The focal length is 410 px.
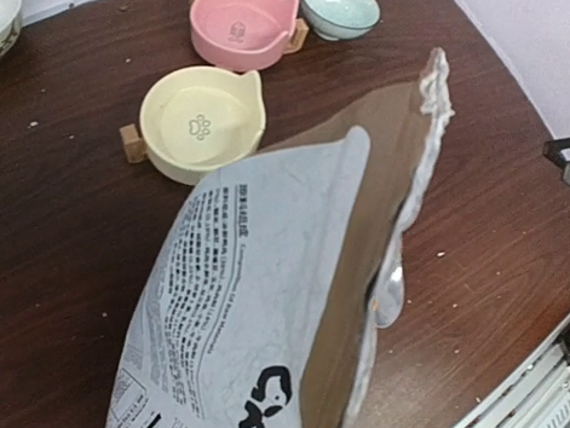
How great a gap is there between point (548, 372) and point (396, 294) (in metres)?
0.294

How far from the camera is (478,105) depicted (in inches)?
22.75

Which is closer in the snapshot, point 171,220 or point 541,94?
point 171,220

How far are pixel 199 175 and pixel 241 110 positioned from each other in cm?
9.6

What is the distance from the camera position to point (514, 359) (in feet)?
1.441

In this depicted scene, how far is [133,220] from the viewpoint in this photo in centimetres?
39.6

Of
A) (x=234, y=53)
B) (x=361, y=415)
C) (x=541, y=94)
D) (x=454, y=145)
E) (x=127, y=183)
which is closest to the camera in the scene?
(x=361, y=415)

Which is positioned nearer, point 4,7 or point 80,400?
point 80,400

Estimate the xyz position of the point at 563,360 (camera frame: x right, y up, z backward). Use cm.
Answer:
(39.4, -20.3, -45.7)

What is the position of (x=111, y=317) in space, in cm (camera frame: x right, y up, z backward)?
(-16.6, -9.6, -35.7)

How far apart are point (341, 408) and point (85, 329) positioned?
13.60 inches

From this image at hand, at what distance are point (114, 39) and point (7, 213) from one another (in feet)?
0.842

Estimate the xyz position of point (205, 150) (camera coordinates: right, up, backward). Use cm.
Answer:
(-8.2, 6.6, -41.1)

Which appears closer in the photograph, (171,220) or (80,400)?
(80,400)

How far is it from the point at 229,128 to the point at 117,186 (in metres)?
0.133

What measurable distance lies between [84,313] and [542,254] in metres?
0.592

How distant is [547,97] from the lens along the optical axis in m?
0.647

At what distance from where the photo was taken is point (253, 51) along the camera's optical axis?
17.25 inches

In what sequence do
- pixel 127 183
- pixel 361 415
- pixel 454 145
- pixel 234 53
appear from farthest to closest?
pixel 454 145
pixel 234 53
pixel 127 183
pixel 361 415

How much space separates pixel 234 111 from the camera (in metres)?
0.434

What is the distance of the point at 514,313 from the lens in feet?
1.517

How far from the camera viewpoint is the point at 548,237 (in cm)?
52.4

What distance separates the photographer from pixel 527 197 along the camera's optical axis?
0.538 m
